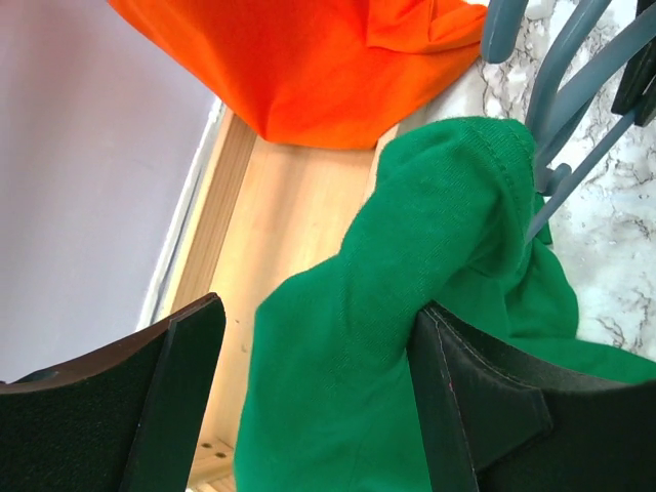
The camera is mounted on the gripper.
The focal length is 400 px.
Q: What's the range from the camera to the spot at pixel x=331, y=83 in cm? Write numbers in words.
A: forty-three centimetres
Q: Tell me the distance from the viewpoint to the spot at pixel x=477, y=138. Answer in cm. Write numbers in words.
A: twelve centimetres
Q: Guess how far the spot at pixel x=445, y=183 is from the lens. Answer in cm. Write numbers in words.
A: twelve centimetres
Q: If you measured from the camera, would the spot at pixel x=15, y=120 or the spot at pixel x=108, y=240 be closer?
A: the spot at pixel x=15, y=120
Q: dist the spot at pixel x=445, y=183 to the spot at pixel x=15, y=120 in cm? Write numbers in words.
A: forty-eight centimetres
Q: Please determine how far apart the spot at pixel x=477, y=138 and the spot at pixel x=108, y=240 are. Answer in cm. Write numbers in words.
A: fifty-two centimetres
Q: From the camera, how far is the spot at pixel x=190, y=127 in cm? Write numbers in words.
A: fifty-nine centimetres
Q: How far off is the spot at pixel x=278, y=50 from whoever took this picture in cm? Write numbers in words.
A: forty-three centimetres
